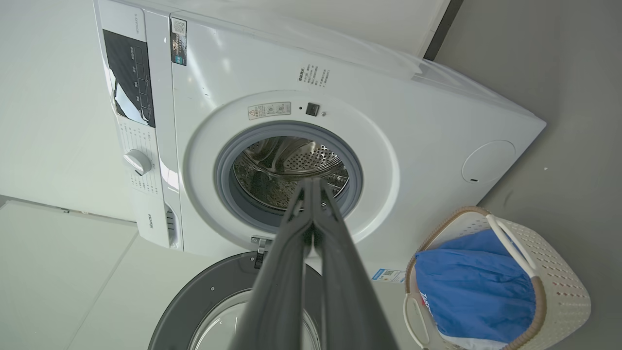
Measured from the camera, point column 341, row 21 is 0.86 m away.
When point column 348, row 47 and point column 427, row 29 are compared by distance to the camera, the closer is point column 348, row 47.
Looking through the camera, point column 429, row 35 is about 0.89 m away.
